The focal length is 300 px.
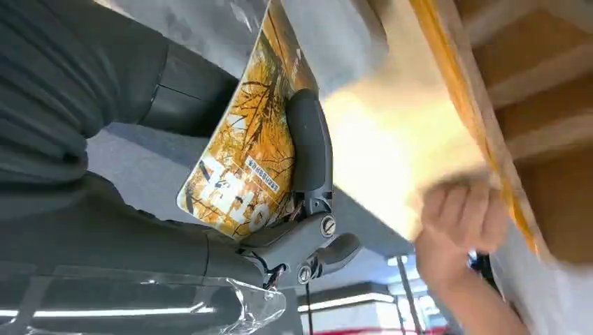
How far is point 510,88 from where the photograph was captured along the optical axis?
0.10 metres

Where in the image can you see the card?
(240, 168)

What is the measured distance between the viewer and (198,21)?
0.14m

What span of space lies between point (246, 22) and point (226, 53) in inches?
0.82

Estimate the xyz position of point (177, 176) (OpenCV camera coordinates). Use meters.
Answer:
(-0.681, 0.042, 1.728)

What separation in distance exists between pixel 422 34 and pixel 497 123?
3.67 inches

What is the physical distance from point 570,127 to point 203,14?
15.3 cm

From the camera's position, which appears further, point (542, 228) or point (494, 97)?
point (542, 228)

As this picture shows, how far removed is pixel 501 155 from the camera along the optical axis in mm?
118

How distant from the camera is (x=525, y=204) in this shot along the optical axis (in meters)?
0.13

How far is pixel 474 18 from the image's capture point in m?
0.09

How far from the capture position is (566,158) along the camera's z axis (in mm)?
162

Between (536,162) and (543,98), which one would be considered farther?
(536,162)

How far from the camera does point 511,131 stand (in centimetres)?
11.6

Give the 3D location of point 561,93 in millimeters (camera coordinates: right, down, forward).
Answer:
(98, -28, 111)

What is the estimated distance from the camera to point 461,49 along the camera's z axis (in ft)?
0.32

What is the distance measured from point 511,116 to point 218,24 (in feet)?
0.43
